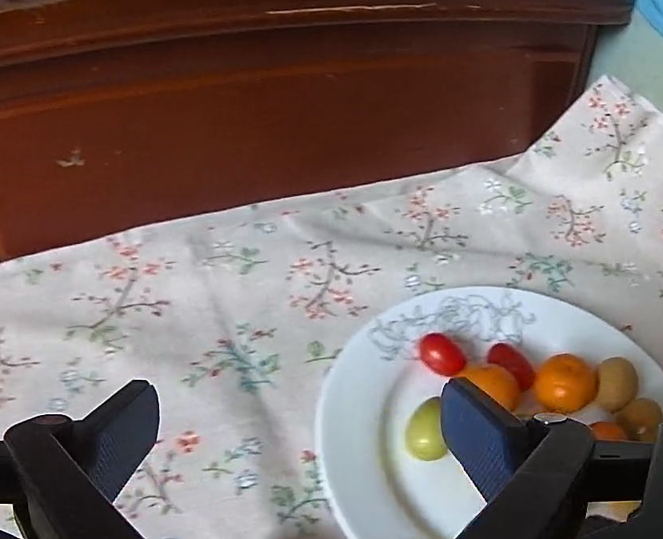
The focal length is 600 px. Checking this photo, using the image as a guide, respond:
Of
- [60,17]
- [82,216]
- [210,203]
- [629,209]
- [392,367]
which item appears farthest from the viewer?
[629,209]

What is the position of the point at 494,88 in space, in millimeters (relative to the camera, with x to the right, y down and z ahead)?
(118, -129, 405)

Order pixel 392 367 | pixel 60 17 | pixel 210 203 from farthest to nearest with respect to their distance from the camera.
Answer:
pixel 210 203
pixel 392 367
pixel 60 17

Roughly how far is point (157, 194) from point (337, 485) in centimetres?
20.8

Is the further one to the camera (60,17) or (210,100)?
(210,100)

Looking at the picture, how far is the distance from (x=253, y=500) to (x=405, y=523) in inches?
2.65

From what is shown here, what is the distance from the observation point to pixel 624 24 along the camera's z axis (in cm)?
39.3

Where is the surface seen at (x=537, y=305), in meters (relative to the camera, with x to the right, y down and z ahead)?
(0.124, 0.022, 0.344)

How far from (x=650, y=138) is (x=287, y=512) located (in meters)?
0.359

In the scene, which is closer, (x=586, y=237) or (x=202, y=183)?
(x=202, y=183)

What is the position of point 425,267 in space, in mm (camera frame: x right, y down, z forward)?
(57, -1, 364)

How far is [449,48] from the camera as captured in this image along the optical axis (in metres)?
0.364

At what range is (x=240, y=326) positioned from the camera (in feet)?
1.083

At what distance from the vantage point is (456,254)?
375 millimetres

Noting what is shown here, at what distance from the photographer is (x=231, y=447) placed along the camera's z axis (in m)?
0.270

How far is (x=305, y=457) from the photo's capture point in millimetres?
273

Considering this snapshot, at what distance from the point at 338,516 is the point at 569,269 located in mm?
234

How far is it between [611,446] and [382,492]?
173 millimetres

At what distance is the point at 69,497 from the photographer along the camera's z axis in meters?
0.074

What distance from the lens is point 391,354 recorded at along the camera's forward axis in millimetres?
309

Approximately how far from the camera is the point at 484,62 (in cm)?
38.3

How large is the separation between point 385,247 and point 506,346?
10.6cm

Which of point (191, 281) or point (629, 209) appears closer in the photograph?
point (191, 281)
